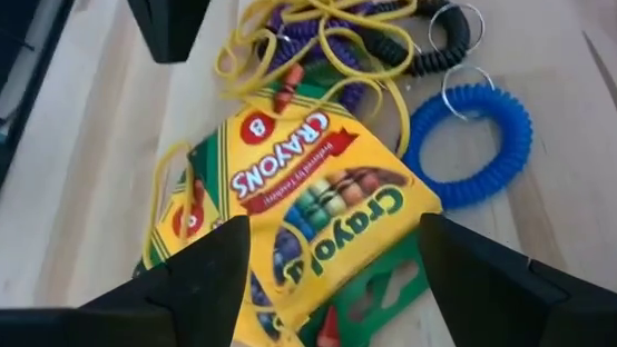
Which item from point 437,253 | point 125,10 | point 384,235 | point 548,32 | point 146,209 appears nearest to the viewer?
point 437,253

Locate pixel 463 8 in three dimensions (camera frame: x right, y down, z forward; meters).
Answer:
(0.077, -0.082, 0.179)

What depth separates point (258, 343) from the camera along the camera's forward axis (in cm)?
13.7

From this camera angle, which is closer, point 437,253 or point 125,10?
point 437,253

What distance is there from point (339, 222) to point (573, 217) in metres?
0.08

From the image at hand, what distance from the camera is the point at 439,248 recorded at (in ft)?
0.31

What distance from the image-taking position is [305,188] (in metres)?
0.14

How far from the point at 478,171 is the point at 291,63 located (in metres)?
0.09

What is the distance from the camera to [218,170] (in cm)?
16.5

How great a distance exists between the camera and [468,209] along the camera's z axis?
139 mm

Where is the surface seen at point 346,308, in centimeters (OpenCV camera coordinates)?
(1.3, 4.7, 12.7)

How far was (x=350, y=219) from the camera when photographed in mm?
133

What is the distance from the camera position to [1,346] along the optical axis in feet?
0.11

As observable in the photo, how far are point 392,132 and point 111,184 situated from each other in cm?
16.8

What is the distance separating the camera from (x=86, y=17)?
322 millimetres

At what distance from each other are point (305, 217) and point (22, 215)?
8.41 inches

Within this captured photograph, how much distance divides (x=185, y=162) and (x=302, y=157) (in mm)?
85

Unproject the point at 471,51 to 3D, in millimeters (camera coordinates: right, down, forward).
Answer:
(75, -56, 166)

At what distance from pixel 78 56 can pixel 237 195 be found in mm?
239

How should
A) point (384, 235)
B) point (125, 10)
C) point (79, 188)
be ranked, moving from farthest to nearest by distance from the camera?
1. point (125, 10)
2. point (79, 188)
3. point (384, 235)

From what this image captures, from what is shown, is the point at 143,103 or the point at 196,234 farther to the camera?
the point at 143,103

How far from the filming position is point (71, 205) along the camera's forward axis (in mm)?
225

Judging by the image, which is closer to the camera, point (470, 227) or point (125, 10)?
point (470, 227)
